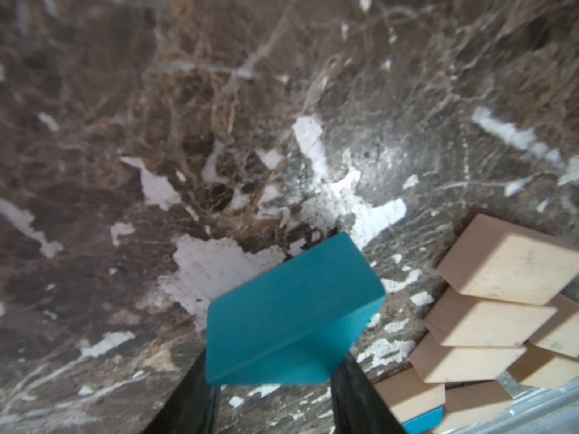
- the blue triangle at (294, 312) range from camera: 7 centimeters
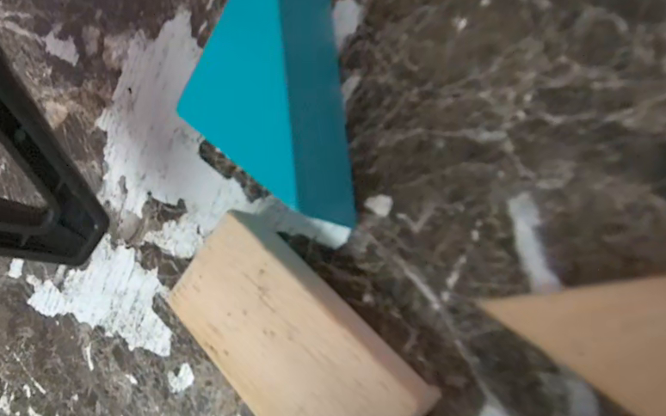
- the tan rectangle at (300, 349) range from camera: 13 centimeters
